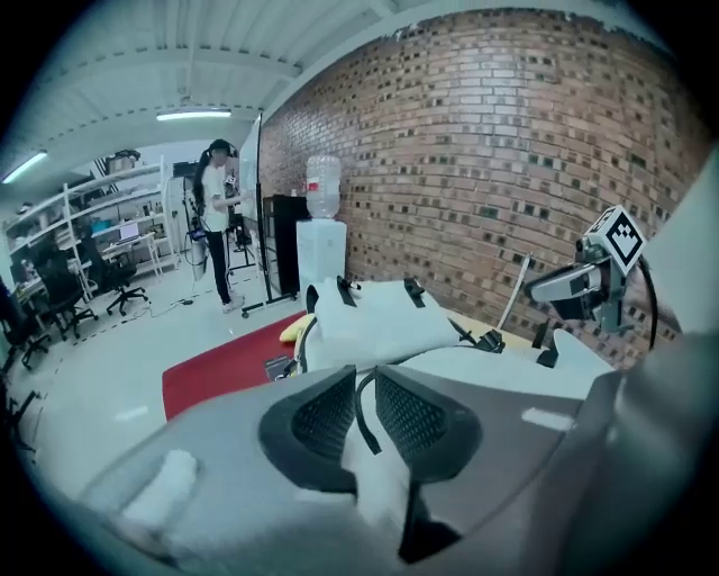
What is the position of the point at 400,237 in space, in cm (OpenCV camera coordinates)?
(26.0, -30.4, 109.2)

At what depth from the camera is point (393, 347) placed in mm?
226

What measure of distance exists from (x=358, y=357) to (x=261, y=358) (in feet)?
0.584

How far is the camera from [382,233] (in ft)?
3.870

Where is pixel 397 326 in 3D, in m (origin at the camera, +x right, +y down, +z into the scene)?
(0.056, 0.068, 0.260)

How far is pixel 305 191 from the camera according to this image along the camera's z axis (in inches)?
66.56

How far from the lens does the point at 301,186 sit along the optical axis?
171.8 centimetres

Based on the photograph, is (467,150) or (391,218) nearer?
(467,150)

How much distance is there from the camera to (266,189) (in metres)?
2.453

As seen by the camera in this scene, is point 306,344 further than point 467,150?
No

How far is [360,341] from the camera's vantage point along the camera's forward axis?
0.697 ft

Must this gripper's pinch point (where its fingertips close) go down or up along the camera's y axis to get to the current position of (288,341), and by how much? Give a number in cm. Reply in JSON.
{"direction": "down", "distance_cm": 5.1}

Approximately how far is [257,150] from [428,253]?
4.879 feet

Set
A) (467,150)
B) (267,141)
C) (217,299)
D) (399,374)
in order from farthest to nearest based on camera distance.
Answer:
(267,141) → (217,299) → (467,150) → (399,374)

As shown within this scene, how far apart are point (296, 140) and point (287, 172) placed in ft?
1.428

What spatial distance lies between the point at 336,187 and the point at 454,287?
104.3cm

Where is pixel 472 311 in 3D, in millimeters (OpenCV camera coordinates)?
(651, 162, 886)

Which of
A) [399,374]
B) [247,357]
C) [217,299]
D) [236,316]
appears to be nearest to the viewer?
[399,374]

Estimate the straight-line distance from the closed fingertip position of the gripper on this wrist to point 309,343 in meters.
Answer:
0.138

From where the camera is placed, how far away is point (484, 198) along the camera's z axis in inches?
27.02

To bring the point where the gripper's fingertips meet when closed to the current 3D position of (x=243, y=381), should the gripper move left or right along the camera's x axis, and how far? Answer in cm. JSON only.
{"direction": "left", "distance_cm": 19.0}

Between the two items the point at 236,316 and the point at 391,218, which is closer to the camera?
the point at 391,218

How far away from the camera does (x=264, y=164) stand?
2327mm

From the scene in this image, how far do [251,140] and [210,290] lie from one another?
5.747 ft

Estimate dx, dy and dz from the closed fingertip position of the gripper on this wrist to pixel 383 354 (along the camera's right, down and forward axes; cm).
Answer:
(2.2, 4.3, 10.7)

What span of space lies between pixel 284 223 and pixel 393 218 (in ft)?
3.384

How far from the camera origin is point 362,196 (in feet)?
3.937
